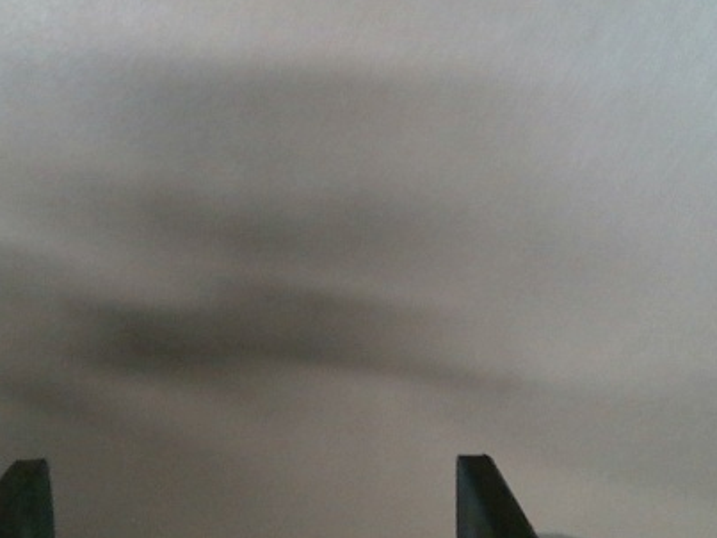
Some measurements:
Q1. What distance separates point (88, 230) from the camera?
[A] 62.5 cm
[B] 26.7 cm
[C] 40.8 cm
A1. B

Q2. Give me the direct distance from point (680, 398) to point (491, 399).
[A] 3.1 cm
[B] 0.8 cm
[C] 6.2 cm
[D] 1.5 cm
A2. C

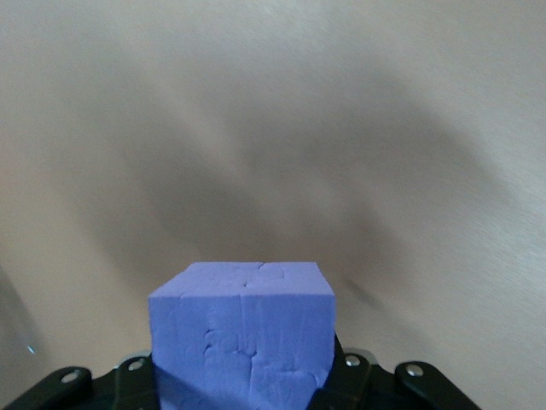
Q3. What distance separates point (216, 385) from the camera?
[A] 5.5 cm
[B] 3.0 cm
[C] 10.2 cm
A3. C

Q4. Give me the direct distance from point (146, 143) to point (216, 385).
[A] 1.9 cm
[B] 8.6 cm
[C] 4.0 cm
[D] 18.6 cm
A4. D

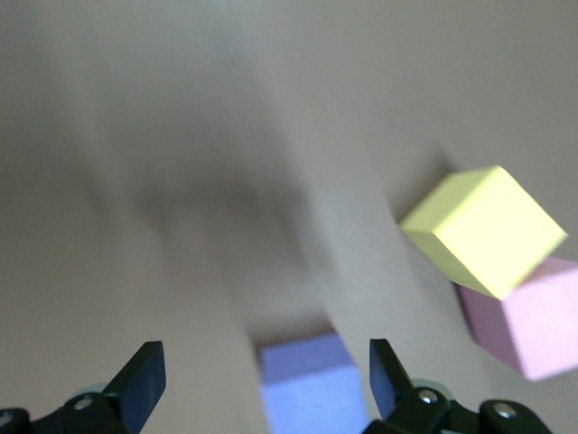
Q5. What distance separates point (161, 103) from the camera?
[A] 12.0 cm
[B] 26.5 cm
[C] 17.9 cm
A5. B

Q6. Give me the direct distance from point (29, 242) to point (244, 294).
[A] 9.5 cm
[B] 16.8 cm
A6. B

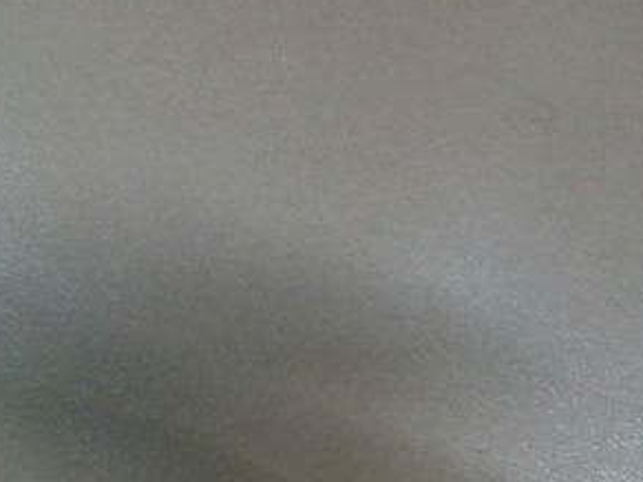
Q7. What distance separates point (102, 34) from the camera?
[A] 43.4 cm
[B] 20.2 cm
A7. B

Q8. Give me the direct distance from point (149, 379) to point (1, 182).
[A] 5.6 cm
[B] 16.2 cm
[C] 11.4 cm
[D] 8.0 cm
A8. A

